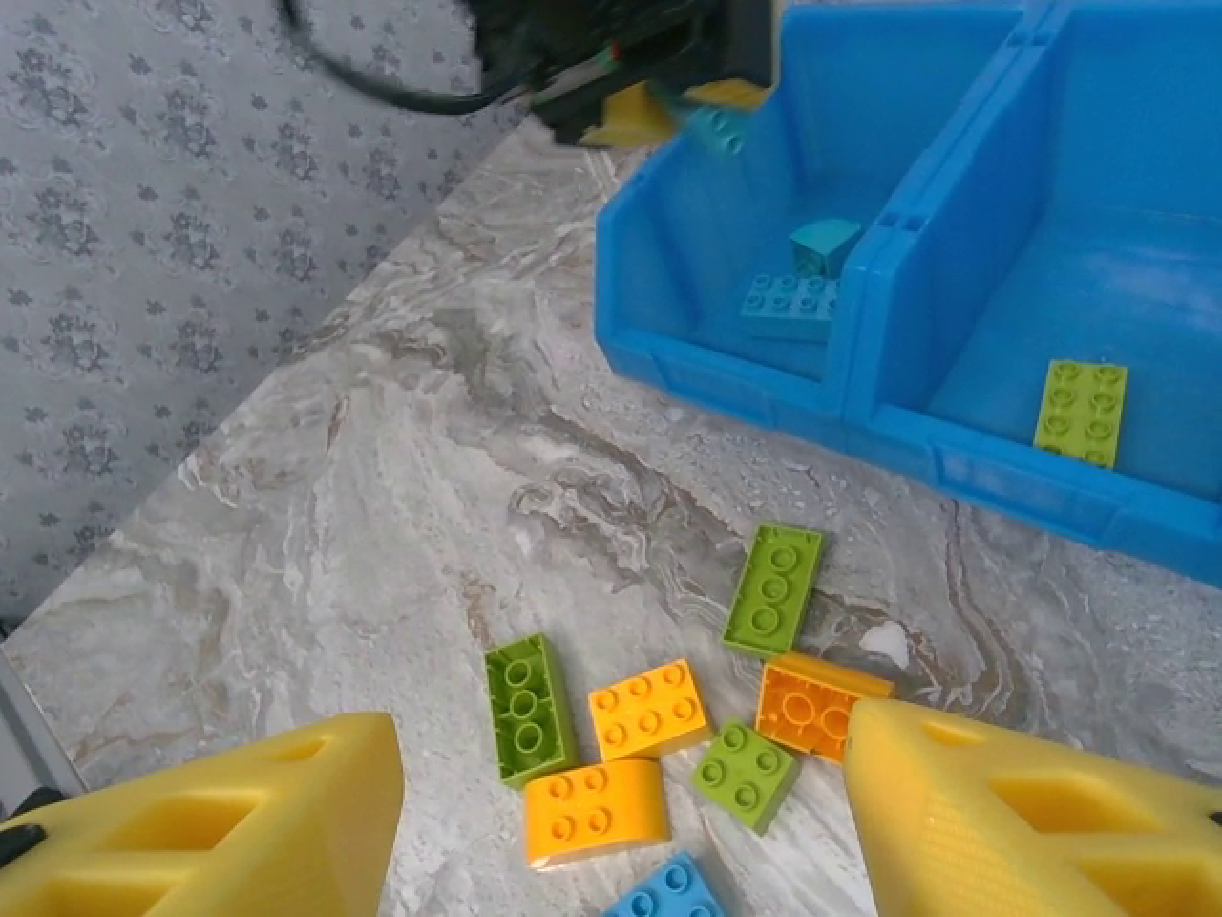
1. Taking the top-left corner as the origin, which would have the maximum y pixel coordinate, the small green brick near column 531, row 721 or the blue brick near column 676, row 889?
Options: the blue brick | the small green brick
the blue brick
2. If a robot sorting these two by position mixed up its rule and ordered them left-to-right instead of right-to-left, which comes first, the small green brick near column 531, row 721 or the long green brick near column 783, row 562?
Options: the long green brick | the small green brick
the small green brick
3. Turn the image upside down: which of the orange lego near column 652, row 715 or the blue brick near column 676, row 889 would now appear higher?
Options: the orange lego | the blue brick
the blue brick
